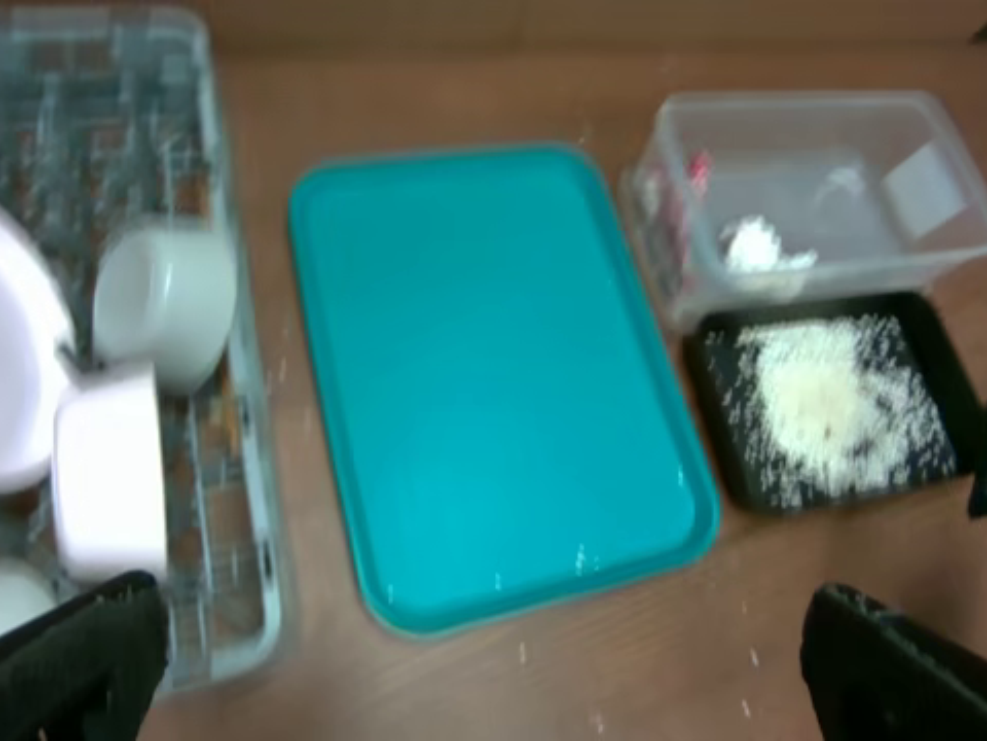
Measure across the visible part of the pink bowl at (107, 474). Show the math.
Actual span ≈ 5.3 cm
Edges: (51, 476), (162, 469)
Apparent span = √((162 - 51)² + (476 - 469)²) = 111 px
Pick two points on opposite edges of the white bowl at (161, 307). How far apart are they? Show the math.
Actual span ≈ 9.9 cm
Edges: (94, 289), (232, 314)
Apparent span = √((232 - 94)² + (314 - 289)²) = 140 px
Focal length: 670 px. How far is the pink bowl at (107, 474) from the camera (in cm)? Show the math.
Depth = focal length · actual span / apparent span = 670 · 5.3 / 111 = 32.0 cm
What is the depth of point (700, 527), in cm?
55.8
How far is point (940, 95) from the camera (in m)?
0.858
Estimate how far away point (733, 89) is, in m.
0.782
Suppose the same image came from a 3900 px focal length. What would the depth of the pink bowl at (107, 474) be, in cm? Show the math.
Depth = focal length · actual span / apparent span = 3900 · 5.3 / 111 = 186.2 cm
